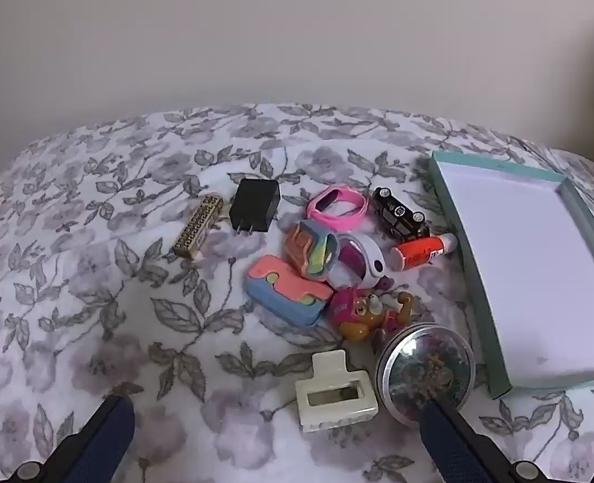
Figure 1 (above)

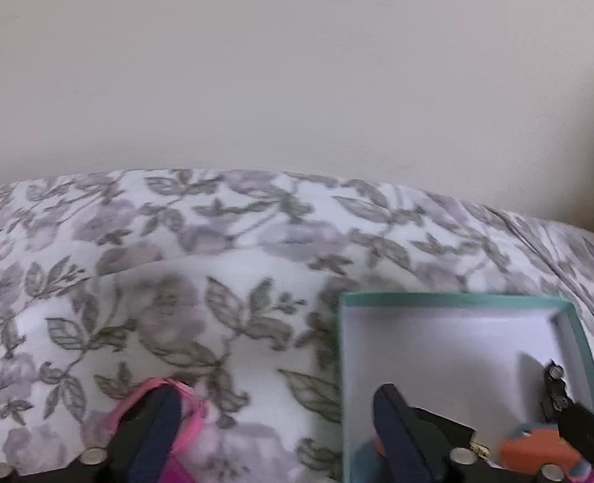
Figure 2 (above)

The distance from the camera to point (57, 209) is 329 mm.
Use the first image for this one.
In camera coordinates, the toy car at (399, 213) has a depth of 309 mm.
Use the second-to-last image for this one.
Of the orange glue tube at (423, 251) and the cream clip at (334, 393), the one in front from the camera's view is the cream clip.
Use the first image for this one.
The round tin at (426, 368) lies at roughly 191 mm from the camera.
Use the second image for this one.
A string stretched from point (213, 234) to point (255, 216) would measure 43 mm.
